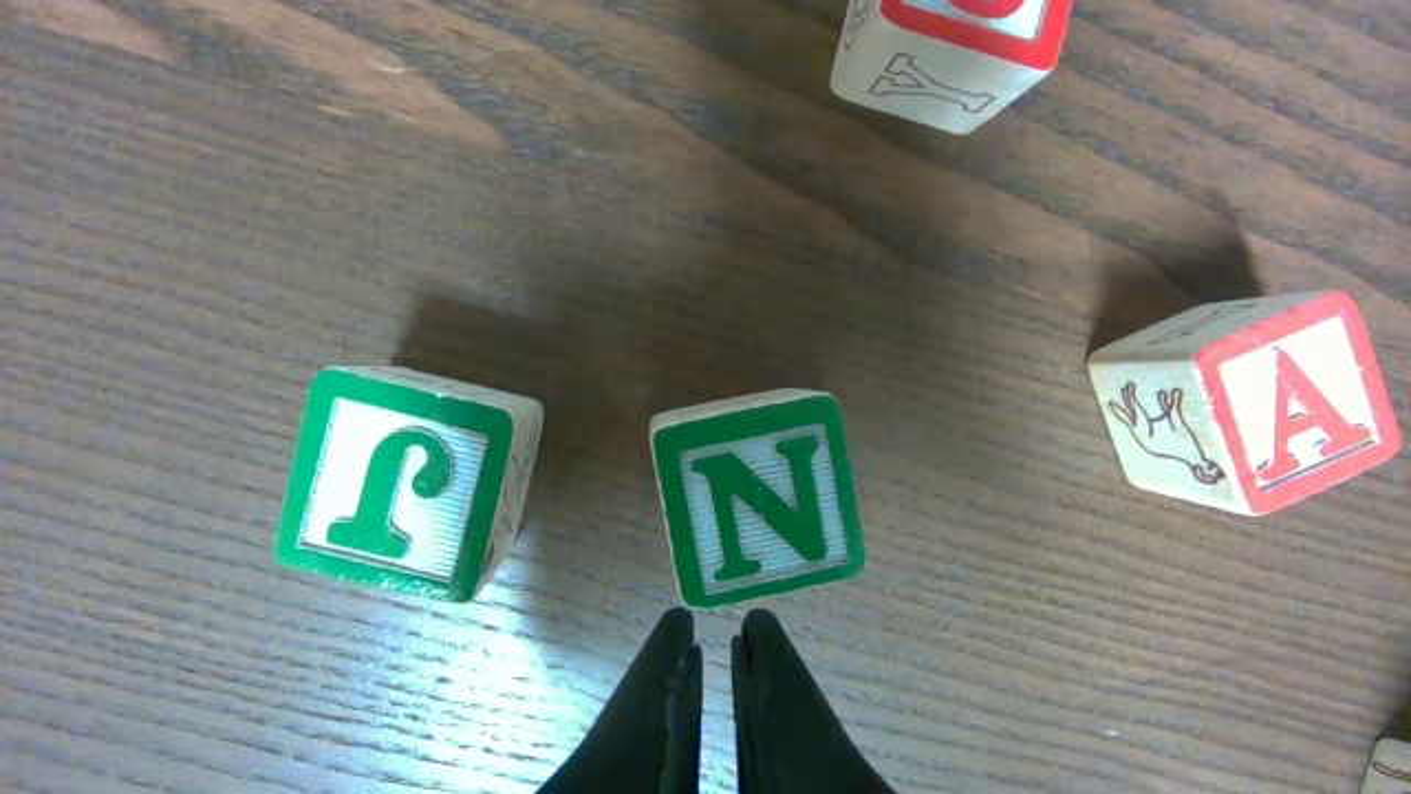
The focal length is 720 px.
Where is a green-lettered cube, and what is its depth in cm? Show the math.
Position in the image: (746, 451)
Endpoints: (666, 513), (852, 477)
Size in the image = sqrt((852 - 666)^2 + (513 - 477)^2) = 189 px
Physical size ≈ 2.9 cm
Distance from the camera = focal length * physical size / size in the image = 720 * 2.9 / 189 = 11.0 cm
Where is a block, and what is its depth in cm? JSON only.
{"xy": [419, 442], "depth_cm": 10.4}
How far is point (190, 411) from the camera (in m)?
0.130
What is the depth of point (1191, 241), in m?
0.145
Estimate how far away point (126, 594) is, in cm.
13.0
